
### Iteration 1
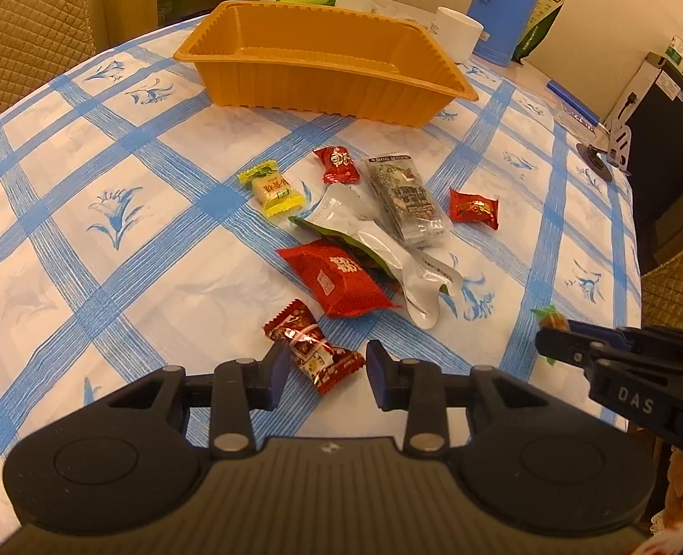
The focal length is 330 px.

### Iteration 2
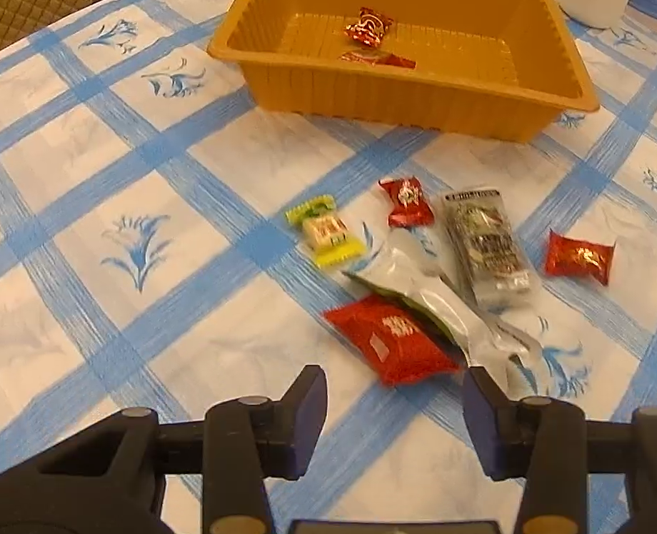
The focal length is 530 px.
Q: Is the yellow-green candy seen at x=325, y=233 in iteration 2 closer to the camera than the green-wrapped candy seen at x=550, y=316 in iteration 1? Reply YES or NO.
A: NO.
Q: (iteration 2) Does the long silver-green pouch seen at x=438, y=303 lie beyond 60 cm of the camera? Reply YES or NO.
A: NO.
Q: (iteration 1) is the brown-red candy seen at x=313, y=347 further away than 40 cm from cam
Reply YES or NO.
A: NO.
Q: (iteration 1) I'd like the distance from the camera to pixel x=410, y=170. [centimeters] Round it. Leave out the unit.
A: 25
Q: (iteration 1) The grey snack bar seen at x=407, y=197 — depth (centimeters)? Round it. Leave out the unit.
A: 23
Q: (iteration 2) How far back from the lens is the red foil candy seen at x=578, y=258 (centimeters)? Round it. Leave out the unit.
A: 31
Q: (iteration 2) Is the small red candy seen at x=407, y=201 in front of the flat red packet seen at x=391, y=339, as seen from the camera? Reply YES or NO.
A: NO.
